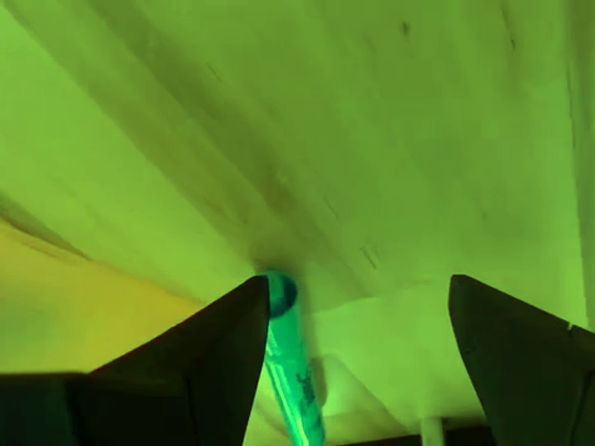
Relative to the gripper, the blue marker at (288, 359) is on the left.
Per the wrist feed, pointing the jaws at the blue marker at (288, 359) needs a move down.
